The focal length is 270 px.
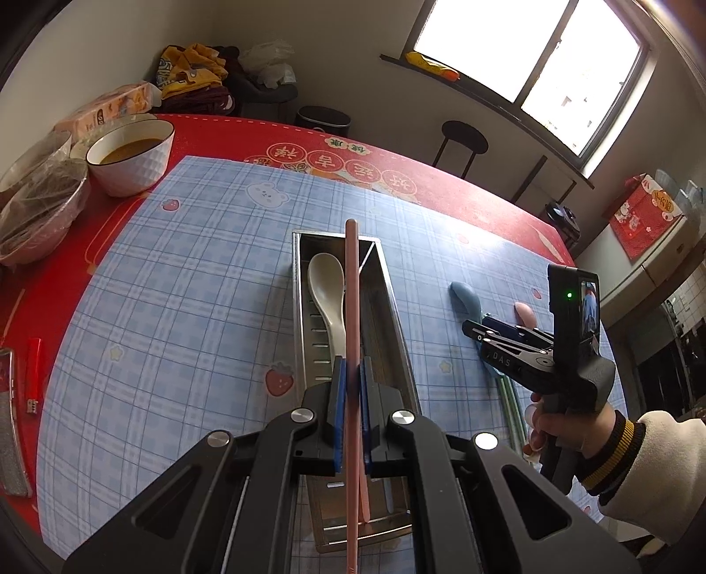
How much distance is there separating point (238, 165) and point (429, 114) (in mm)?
1070

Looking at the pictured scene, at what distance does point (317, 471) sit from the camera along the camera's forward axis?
63 mm

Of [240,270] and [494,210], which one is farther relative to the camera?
[494,210]

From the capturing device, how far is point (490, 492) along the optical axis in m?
0.044

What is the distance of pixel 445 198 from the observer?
506 millimetres

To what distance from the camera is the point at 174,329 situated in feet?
0.693

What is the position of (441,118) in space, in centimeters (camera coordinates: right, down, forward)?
(43.1, -83.1, 105.0)

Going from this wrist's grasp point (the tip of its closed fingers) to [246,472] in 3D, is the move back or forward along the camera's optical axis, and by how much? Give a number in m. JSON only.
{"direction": "back", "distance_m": 0.071}

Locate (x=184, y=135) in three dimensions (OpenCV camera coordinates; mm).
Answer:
(-331, -315, 398)

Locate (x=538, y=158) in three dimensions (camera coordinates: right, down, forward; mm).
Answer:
(1073, -770, 1133)

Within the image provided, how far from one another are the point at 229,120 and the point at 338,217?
1.285 ft

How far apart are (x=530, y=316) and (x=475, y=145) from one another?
1.073 meters

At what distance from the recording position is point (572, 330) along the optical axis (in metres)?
0.154

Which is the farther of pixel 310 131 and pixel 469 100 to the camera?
pixel 469 100

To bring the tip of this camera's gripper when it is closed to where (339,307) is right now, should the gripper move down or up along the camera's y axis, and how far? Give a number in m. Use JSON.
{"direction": "up", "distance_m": 0.021}

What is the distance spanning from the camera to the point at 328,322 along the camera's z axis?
9.40 inches

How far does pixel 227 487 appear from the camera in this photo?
0.050 metres

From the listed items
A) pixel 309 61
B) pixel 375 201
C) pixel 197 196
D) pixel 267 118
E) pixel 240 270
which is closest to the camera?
pixel 240 270

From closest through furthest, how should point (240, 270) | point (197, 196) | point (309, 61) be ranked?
point (240, 270), point (197, 196), point (309, 61)

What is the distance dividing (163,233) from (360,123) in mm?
1136

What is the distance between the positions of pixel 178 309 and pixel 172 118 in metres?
0.533

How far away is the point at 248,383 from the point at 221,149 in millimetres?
405

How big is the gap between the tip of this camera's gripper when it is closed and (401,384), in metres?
0.106

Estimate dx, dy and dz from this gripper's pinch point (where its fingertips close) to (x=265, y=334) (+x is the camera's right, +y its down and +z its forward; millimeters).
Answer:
(-78, 3, 109)

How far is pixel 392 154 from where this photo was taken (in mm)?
558

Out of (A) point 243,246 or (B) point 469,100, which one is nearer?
(A) point 243,246

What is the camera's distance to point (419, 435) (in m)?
0.068
